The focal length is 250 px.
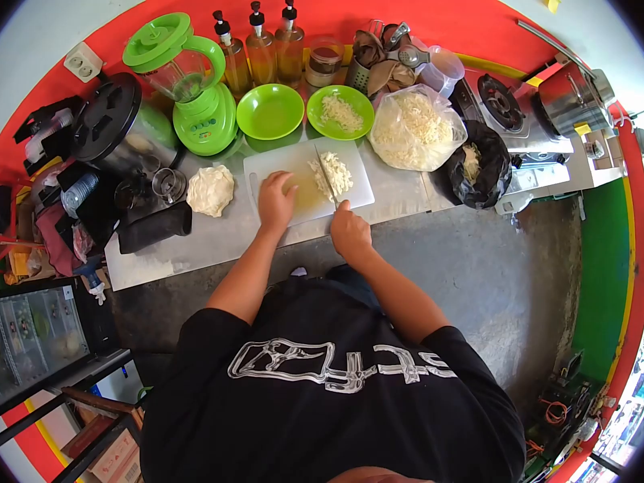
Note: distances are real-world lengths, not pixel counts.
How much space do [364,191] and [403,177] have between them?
0.478ft

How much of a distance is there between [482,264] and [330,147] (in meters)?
1.445

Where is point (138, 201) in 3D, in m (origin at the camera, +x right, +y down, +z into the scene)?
(-0.507, -0.114, 0.541)

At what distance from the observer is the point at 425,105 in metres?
0.548

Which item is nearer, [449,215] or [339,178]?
[339,178]

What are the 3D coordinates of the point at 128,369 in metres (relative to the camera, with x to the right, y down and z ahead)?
(-1.306, 0.866, 1.113)

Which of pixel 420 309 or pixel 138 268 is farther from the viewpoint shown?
pixel 138 268

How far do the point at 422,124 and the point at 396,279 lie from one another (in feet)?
1.245

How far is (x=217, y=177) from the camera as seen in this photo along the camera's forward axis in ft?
1.809

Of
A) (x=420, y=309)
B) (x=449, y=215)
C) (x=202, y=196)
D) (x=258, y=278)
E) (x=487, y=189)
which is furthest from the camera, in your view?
(x=449, y=215)

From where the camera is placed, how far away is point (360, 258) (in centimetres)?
47.9

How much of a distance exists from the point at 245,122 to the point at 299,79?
20.1cm

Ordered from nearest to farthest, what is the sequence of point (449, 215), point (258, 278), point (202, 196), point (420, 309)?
point (420, 309) → point (258, 278) → point (202, 196) → point (449, 215)

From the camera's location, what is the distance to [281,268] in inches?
52.32

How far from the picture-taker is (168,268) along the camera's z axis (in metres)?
0.570

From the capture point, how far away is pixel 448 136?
54.0 cm

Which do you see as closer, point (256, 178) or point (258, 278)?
point (258, 278)

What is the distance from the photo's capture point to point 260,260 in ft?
1.535

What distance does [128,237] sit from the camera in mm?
545

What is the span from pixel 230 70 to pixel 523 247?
7.213 feet

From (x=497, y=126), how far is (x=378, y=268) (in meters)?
0.644

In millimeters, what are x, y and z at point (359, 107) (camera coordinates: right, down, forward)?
(105, -363, 595)

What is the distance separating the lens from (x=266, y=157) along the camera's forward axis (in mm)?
601
